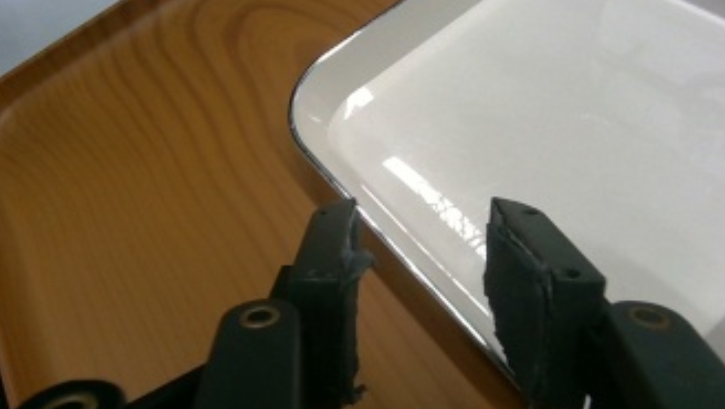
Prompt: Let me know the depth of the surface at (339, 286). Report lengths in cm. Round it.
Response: Estimated at 7cm.

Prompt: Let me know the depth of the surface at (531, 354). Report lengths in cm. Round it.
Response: Estimated at 8cm.

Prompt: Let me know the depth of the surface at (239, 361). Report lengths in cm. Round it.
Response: Estimated at 6cm.

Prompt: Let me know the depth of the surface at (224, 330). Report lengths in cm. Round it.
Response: Estimated at 7cm.

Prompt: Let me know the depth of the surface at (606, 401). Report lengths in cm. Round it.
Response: Estimated at 7cm.

